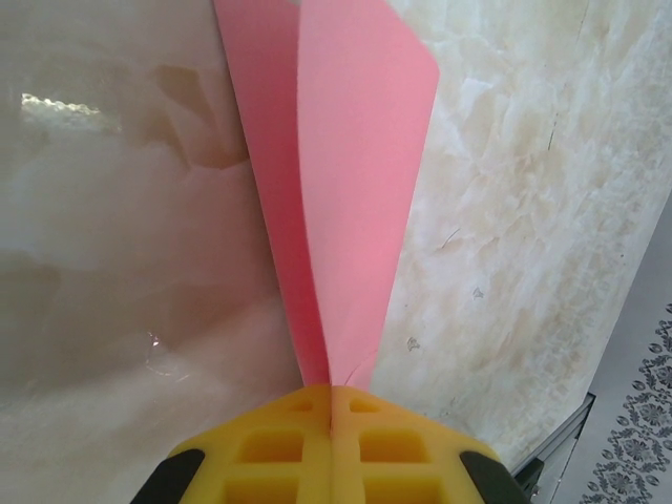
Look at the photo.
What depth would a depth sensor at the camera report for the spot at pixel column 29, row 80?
0.068m.

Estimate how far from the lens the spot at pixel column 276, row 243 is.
0.109m.

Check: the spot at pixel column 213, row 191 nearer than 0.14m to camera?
Yes.

